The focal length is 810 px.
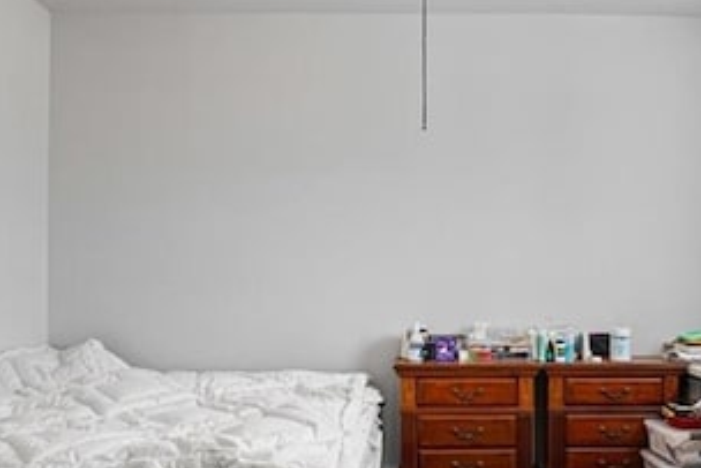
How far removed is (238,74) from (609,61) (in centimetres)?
210

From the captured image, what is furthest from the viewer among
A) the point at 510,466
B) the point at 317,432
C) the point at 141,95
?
the point at 141,95

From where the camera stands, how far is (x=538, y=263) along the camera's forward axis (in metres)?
4.51

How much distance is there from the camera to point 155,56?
15.5 ft

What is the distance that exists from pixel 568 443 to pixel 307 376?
1375 millimetres

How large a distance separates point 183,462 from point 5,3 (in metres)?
2.89

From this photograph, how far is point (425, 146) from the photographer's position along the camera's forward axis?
15.1 ft

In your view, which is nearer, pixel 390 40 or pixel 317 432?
pixel 317 432

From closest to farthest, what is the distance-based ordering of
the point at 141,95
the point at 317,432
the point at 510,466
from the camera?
the point at 317,432
the point at 510,466
the point at 141,95

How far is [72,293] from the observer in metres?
4.65

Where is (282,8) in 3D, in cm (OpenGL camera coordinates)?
(-36, 123, -459)

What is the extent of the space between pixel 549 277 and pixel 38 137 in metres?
2.92

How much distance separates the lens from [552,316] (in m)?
4.48

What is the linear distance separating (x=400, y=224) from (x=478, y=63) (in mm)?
1018

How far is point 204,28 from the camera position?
473 cm

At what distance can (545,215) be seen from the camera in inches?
178

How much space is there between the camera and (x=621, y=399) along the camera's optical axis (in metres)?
3.99

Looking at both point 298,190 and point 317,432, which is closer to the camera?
point 317,432

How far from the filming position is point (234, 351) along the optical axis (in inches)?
180

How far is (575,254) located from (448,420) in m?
1.24

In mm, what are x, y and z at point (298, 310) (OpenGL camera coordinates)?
(-283, -434, -4568)

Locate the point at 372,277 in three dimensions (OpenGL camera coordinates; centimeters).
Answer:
(13, -25, -456)
